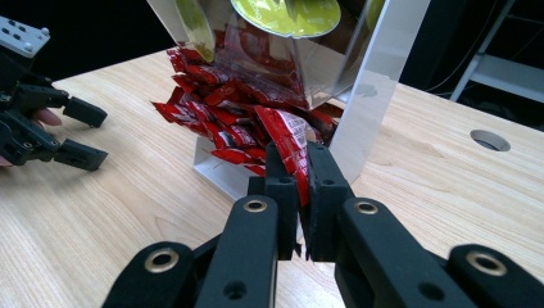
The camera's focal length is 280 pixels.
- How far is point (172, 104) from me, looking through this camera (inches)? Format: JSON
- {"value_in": 8.8}
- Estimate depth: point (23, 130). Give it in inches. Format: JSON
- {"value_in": 9.3}
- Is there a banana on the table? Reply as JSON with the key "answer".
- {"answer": "no"}
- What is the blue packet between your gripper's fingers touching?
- The packet is red, not blue.
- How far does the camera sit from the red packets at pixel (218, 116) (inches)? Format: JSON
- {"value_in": 7.4}
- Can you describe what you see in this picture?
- Your black gripper is holding a red packet in front of a white dispenser box full of similar packets on a light wooden table, with another black gripper at the left.
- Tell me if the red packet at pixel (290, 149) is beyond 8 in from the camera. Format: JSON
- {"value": false}
